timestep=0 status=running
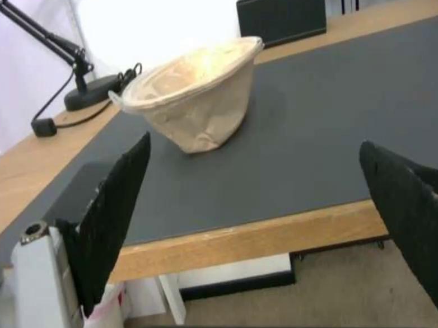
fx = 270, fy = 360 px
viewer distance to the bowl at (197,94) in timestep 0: 24 cm
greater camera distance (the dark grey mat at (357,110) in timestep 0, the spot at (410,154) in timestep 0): the dark grey mat at (357,110) in timestep 0
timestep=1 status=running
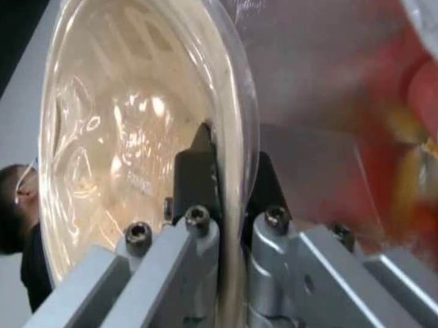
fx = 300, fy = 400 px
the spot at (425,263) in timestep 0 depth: 8 cm
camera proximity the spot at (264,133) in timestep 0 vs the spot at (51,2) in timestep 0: the spot at (264,133) in timestep 0
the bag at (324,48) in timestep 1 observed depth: 34 cm
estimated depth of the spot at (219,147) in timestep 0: 31 cm
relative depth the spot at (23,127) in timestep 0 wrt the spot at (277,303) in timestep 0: -16 cm
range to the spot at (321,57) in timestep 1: 35 cm
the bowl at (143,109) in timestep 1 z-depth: 18 cm
